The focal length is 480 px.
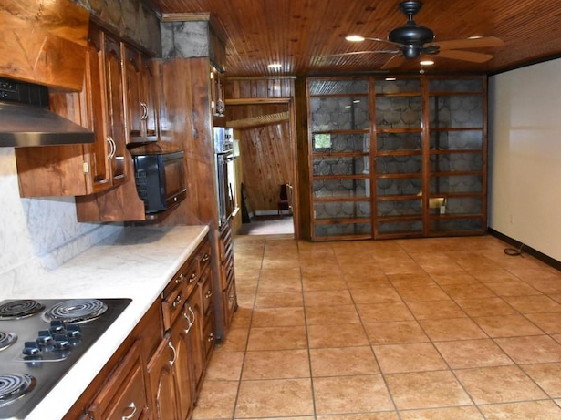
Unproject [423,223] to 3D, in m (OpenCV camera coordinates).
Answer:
(2.00, 0.19, 6.76)

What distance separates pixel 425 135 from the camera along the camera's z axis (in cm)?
657

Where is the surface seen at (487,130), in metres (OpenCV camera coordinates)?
(2.87, -1.10, 6.71)

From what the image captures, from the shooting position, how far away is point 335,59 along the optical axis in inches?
209

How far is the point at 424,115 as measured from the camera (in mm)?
6537

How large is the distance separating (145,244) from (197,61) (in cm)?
132

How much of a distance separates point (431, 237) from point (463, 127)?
1581mm

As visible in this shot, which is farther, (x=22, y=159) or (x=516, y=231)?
(x=516, y=231)

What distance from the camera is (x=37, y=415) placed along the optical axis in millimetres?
1137

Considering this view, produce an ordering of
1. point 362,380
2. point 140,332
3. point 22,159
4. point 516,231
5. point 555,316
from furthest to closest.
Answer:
1. point 516,231
2. point 555,316
3. point 362,380
4. point 22,159
5. point 140,332

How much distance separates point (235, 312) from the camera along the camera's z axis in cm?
421

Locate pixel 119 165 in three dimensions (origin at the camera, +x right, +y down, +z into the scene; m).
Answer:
(-0.86, -0.24, 2.59)

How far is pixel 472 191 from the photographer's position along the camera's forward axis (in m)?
6.79

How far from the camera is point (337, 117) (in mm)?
6527

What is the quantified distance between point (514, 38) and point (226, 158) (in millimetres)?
2721

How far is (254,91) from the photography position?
657 centimetres

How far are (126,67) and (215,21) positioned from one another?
0.97 meters

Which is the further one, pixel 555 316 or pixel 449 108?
pixel 449 108

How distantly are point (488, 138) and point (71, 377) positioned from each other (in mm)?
6632

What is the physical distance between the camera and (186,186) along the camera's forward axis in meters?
3.49

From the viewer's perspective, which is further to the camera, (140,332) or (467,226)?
(467,226)

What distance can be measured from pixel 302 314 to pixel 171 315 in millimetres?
2013

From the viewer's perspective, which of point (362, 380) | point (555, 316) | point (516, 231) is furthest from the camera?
point (516, 231)
